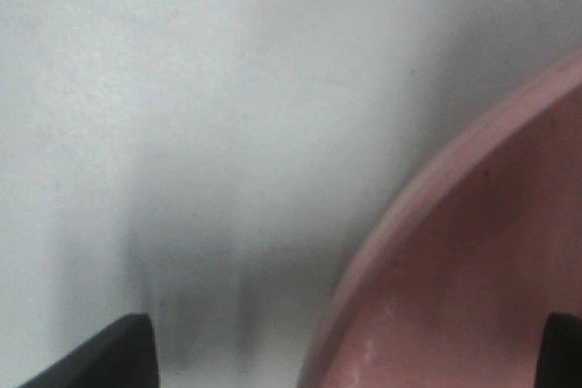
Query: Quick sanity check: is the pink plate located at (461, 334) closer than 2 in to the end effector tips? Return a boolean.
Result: true
